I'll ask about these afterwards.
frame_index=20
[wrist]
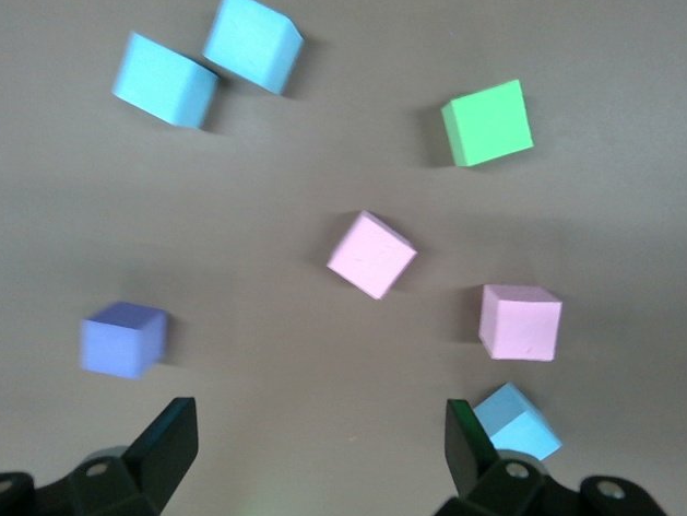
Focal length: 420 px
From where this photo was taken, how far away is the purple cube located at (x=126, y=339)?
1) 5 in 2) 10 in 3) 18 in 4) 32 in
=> 3)
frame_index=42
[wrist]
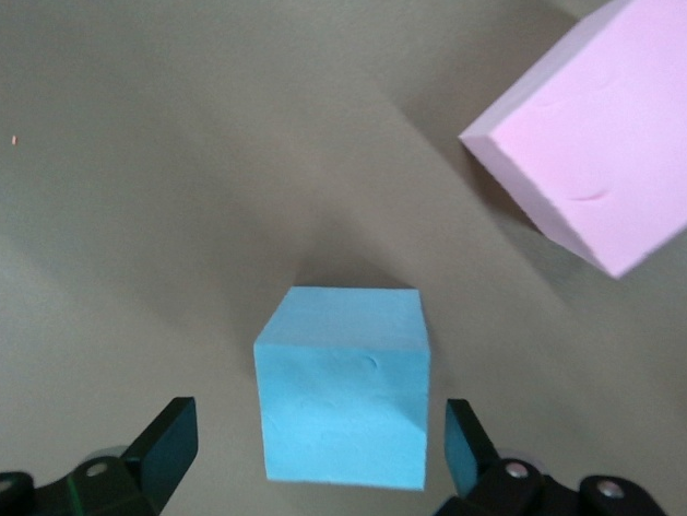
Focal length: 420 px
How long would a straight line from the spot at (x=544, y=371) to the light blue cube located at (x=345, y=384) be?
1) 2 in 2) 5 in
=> 2)
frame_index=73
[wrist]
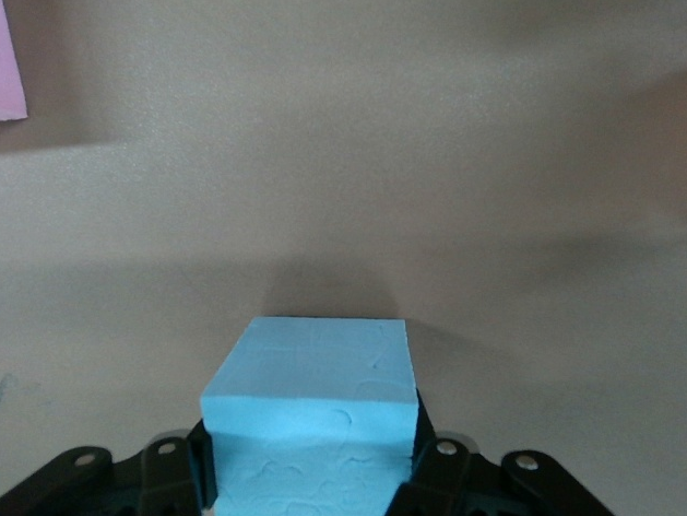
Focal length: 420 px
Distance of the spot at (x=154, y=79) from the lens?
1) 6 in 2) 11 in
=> 1)
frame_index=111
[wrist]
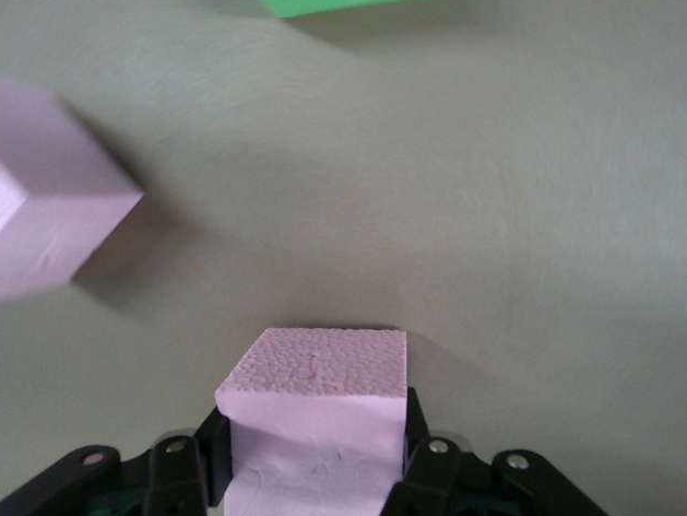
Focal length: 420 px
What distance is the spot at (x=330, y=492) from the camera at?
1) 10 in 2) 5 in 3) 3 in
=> 2)
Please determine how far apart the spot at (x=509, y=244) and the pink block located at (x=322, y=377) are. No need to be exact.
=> 4 in.
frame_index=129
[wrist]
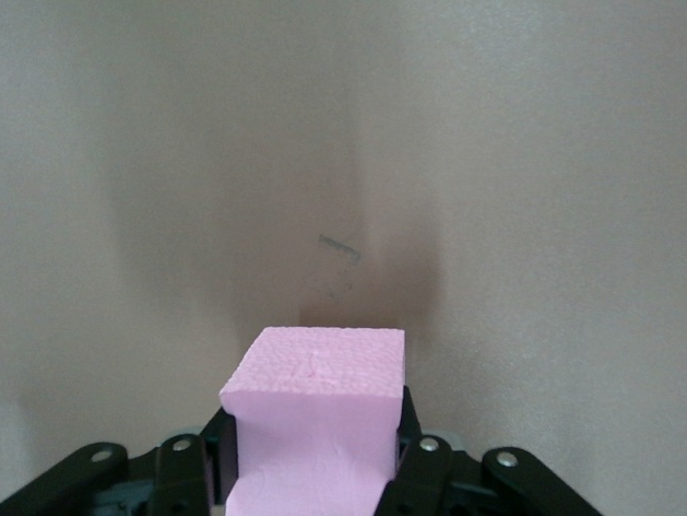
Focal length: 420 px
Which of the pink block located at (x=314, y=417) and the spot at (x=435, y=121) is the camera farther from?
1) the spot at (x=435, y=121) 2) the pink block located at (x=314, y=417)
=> 1)
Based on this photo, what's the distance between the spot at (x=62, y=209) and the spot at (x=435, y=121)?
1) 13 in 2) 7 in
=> 2)
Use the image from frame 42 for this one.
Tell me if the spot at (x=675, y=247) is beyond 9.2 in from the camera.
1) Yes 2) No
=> 2)
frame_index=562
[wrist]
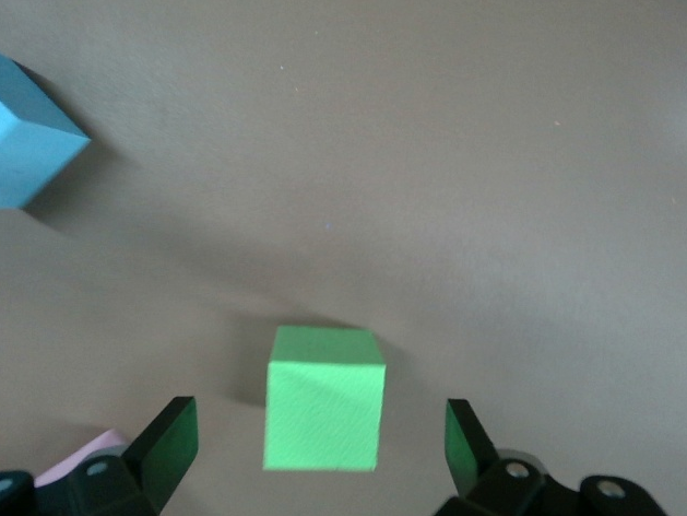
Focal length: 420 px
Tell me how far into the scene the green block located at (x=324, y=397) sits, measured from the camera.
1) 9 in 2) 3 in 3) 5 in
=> 1)
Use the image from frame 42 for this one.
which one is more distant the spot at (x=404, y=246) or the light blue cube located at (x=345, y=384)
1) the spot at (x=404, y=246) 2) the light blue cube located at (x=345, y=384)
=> 1)
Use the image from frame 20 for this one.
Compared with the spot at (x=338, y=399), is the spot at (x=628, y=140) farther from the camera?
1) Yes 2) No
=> 2)
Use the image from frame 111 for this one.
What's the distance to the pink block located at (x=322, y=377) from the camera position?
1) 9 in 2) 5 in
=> 2)
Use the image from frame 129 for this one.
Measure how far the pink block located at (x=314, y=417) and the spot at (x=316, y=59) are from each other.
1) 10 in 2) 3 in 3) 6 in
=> 3)
